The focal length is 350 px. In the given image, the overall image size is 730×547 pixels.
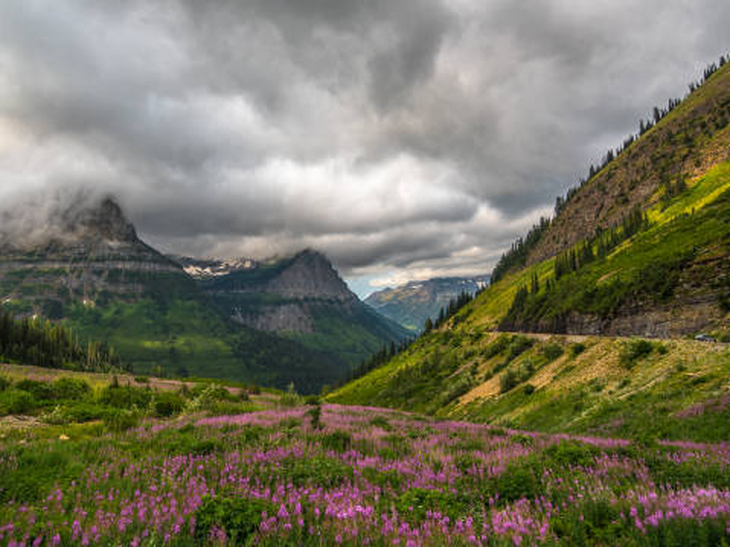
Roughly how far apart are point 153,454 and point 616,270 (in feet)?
322

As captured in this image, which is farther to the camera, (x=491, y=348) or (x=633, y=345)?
(x=491, y=348)

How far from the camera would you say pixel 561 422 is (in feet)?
75.0

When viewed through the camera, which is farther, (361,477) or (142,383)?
(142,383)

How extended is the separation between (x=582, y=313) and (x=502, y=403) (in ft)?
166

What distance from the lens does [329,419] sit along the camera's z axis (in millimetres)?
12674

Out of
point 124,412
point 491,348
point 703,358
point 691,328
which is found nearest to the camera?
point 124,412

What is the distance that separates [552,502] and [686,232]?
9886cm

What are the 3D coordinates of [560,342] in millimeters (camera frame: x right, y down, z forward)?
(24822, 8893, 47162)

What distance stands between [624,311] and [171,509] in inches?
2846

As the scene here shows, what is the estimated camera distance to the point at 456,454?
7753 mm

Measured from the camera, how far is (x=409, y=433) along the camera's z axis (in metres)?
10.3

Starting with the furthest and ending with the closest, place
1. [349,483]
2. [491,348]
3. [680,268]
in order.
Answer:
[491,348], [680,268], [349,483]

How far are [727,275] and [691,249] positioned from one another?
19.3 metres

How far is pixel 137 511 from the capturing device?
13.7 feet

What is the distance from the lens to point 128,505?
4.40 metres

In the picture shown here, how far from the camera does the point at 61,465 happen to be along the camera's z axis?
5.85 m

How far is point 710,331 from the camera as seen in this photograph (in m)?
35.9

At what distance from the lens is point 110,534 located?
139 inches

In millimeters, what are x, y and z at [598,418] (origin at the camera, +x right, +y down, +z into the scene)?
(12681, 7988, 20260)

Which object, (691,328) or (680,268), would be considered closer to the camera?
(691,328)

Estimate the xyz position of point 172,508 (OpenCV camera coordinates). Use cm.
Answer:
(-238, 288, 416)

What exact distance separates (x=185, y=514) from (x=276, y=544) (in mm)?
1324
